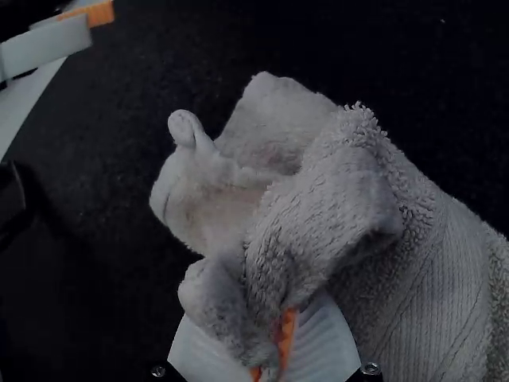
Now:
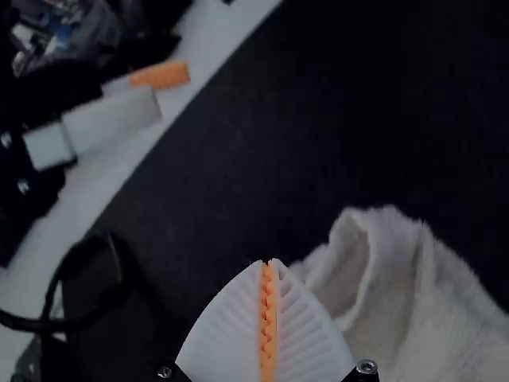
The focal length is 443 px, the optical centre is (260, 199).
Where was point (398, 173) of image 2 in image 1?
[301, 49]
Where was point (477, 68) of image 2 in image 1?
out of view
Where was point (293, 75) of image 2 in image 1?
out of view
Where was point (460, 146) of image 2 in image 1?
[374, 15]
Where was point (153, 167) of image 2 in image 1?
[54, 87]
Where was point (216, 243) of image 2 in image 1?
[110, 150]
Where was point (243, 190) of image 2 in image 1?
[136, 91]
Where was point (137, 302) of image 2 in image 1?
[41, 229]
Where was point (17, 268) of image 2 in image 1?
out of view
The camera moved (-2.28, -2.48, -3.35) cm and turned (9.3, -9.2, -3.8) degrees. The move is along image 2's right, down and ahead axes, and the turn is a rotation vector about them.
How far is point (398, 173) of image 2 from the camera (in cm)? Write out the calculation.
In image 1: (301, 49)
Lens distortion: too large to triangulate
Depth by eye ≈ 25.6 cm
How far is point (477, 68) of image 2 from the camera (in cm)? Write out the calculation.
In image 1: out of view, so can't triangulate
Depth by eye ≈ 23.8 cm
